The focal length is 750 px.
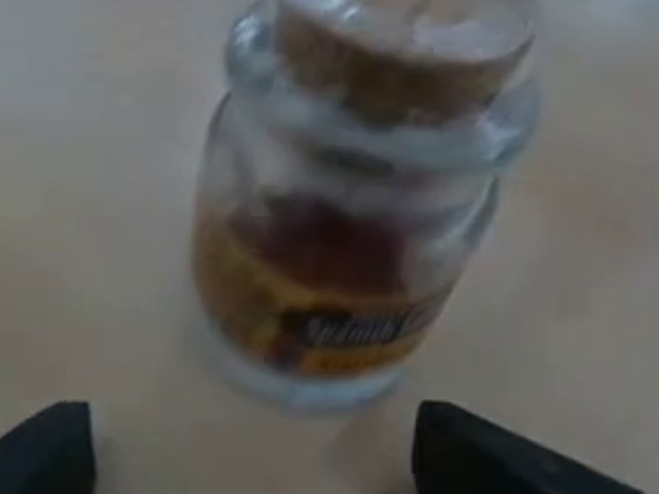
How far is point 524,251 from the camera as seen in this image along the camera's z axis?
16.5 cm

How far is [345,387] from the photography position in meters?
0.12

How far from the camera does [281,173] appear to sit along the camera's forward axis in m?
0.09

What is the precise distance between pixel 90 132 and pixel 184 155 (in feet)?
0.07

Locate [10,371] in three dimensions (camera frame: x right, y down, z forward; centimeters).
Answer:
(-5.2, 2.0, 11.3)

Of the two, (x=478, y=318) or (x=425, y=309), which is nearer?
(x=425, y=309)

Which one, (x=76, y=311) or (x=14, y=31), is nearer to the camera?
(x=76, y=311)

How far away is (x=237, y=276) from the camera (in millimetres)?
105

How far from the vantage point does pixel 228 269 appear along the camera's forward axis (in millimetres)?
106

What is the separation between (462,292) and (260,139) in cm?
7.2

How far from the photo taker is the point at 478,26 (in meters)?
0.09

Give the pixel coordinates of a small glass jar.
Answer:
(363, 230)

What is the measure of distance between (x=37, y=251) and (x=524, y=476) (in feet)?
0.30

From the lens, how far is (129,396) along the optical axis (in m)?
0.12

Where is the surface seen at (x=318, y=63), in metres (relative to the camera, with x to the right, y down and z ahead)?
(-0.002, -0.020, 0.086)

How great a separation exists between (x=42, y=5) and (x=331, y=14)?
0.407 feet

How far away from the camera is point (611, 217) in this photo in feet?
0.59

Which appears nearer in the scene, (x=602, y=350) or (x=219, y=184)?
(x=219, y=184)
